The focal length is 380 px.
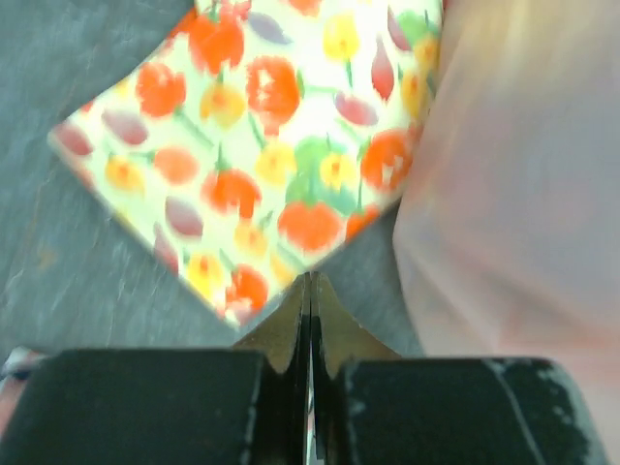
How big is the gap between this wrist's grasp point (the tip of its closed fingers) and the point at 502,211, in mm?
116

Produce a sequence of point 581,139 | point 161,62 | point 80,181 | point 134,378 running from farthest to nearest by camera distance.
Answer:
point 80,181 → point 161,62 → point 581,139 → point 134,378

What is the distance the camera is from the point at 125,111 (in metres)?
0.233

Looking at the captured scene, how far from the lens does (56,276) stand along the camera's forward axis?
0.896ft

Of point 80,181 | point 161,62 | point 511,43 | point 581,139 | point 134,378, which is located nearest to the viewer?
point 134,378

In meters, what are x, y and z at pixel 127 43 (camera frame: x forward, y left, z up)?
(0.250, 0.125, 0.127)

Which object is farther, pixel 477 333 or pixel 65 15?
pixel 65 15

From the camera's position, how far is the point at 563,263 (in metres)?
0.177

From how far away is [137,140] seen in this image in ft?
0.772

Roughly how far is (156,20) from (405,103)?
176 mm

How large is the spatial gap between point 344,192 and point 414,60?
10.1 cm

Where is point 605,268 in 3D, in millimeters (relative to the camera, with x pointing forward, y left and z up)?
(164, -127, -15)

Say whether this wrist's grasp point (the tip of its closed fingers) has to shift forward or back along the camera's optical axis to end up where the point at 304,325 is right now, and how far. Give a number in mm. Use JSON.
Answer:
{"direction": "back", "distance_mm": 54}

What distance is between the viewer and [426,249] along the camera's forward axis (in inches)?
9.38

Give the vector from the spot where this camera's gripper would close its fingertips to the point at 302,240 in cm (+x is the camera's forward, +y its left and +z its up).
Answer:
(12.4, 0.8, 1.4)

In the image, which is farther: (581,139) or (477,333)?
(477,333)

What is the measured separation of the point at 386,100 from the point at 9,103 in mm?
249

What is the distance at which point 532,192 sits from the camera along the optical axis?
18.8 cm

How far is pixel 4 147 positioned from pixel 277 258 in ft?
0.646

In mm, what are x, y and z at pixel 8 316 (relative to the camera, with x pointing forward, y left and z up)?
(273, 224, -60)

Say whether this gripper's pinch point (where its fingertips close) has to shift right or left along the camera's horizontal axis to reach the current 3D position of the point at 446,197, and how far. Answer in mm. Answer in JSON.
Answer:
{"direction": "right", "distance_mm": 79}

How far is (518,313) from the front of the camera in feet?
0.639

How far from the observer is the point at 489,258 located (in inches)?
8.14

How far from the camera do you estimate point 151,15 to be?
249mm

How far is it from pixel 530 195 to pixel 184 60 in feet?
0.705

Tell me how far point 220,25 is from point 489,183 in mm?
189

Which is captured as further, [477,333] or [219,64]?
[219,64]
